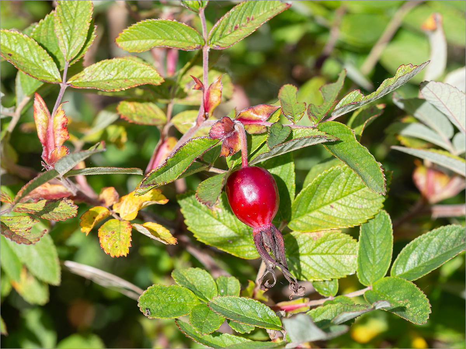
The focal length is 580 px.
Depth estimate for the yellowing leaf @ (138, 203), please. I need it in meters. Format: JSON
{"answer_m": 0.177}
Is the serrated leaf @ (115, 75) farther from the camera than the glossy red fruit @ (253, 196), or is it the other way around? Format: JSON
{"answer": "serrated leaf"}
Distance of the red-tinged leaf @ (49, 209) from the lens, in meters? Format: JSON
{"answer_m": 0.169}
How far off is the surface at (23, 64) from whoever took this picture, in meters? Format: JSON
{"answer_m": 0.183}
what is distance between the glossy red fruit @ (253, 196) and the serrated leaf @ (115, 75)
I need it in meters. Format: JSON
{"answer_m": 0.064}
distance from camera to the reddish young leaf @ (213, 97), in meters? Format: JSON
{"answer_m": 0.177}
